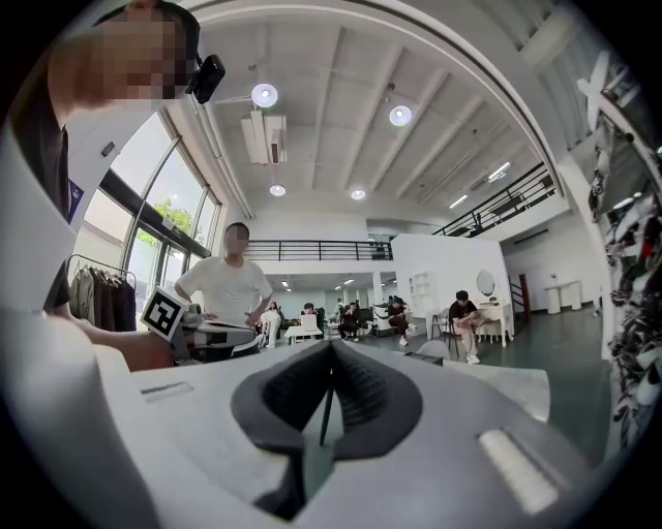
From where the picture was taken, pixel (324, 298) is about 782.4 cm away.
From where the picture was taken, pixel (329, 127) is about 417.2 cm away.
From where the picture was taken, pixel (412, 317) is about 443.4 cm away.
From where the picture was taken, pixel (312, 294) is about 777.2 cm away.
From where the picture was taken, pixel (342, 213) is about 678.3 cm away.
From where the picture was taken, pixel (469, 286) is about 312.8 cm away.
